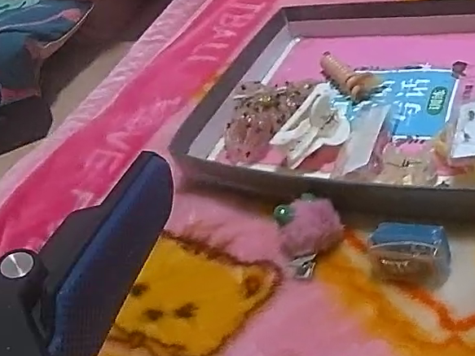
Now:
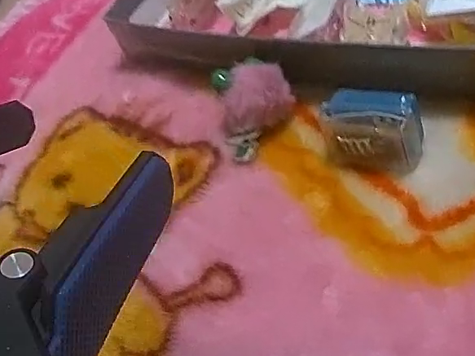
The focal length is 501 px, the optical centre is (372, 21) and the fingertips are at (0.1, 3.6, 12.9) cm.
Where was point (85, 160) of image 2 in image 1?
[159, 272]
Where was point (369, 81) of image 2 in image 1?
[406, 214]
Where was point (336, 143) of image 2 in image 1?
[380, 264]
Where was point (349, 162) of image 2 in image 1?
[391, 278]
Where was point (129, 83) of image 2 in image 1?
[193, 206]
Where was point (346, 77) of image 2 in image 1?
[386, 209]
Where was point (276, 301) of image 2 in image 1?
out of view
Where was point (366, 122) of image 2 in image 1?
[405, 249]
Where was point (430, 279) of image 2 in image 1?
out of view
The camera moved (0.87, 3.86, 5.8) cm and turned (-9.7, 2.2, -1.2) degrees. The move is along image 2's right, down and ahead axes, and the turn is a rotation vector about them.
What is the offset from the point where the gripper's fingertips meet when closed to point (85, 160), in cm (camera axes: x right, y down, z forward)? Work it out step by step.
Same point in image 1: (159, 272)
Lens distortion: too large to triangulate
Depth ≈ 26.3 cm
Right of the camera ≈ -17.7 cm
Down from the camera ≈ 8.5 cm
From the fingertips = (right, down, depth) - fingertips = (-17.7, 8.5, 26.3) - (0.1, 3.6, 12.9) = (-17.8, 4.9, 13.4) cm
Between the fingers? no
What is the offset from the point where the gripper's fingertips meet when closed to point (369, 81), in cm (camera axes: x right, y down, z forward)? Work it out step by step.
Same point in image 1: (406, 214)
Lens distortion: too large to triangulate
Depth ≈ 26.7 cm
Right of the camera = (x - centre x) × depth / focal length = (369 - 372) × 26.7 / 501 = -0.2 cm
Down from the camera = (y - centre y) × depth / focal length = (81 - 21) × 26.7 / 501 = 3.2 cm
From the fingertips = (right, down, depth) - fingertips = (-0.2, 3.2, 26.7) - (0.1, 3.6, 12.9) = (-0.3, -0.4, 13.8) cm
Between the fingers? no
